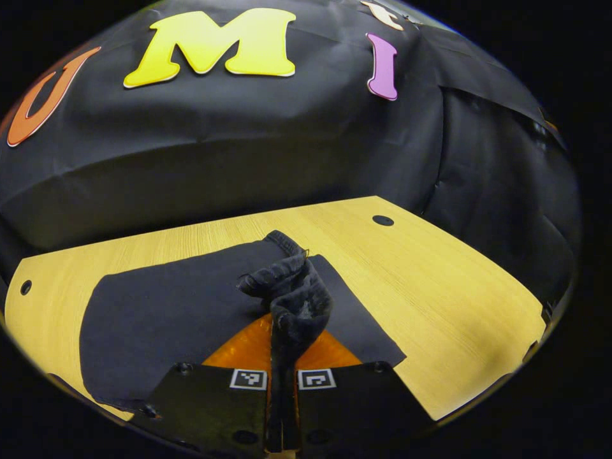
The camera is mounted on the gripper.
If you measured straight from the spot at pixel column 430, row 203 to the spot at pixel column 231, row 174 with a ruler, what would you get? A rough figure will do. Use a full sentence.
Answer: The real-world distance between the spot at pixel column 430, row 203 and the spot at pixel column 231, row 174 is approximately 79 cm.
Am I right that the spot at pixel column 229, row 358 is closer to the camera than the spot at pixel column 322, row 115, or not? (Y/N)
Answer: Y
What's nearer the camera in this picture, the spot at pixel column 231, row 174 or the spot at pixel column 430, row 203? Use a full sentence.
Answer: The nearer to the camera, of the spot at pixel column 231, row 174 and the spot at pixel column 430, row 203, is the spot at pixel column 231, row 174.
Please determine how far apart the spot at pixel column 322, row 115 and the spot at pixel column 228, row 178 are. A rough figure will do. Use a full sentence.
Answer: The spot at pixel column 322, row 115 and the spot at pixel column 228, row 178 are 26 cm apart.
